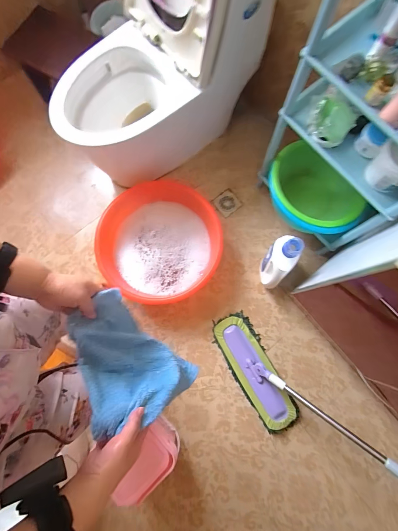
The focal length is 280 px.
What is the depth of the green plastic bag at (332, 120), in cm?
80.2
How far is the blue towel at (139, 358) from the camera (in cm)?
52.1
